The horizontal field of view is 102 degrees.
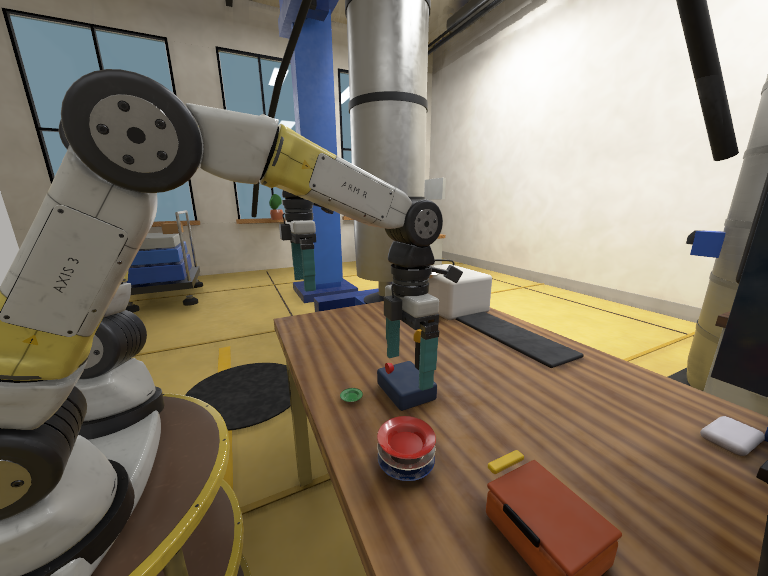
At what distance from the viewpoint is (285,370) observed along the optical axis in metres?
2.586

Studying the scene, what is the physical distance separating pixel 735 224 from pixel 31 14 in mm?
8268

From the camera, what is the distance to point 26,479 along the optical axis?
13.14 inches

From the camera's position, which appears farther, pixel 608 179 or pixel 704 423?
pixel 608 179

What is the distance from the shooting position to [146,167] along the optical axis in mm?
291

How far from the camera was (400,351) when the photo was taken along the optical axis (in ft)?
3.475

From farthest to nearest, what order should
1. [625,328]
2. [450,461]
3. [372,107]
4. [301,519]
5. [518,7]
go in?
[518,7]
[625,328]
[372,107]
[301,519]
[450,461]

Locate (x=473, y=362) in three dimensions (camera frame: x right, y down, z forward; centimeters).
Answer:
(28.4, 23.7, 98.3)

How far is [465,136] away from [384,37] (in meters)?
5.120

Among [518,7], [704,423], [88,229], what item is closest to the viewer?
[88,229]

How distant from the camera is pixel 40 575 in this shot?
360 mm

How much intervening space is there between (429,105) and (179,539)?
844.4cm

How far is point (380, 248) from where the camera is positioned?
2280 mm

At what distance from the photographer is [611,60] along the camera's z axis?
3.961 meters

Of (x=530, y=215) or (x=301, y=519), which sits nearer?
(x=301, y=519)

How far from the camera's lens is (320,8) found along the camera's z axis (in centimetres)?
346.7

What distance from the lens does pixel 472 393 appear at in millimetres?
824

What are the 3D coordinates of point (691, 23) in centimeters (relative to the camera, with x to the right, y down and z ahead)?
(159.3, -137.0, 160.2)

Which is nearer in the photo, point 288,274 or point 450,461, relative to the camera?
point 450,461

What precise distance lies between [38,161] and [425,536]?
725.4 cm

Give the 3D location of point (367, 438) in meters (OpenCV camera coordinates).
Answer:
(-0.036, 0.326, 0.671)

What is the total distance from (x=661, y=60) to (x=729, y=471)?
4.859 meters

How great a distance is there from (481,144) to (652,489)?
21.548 ft
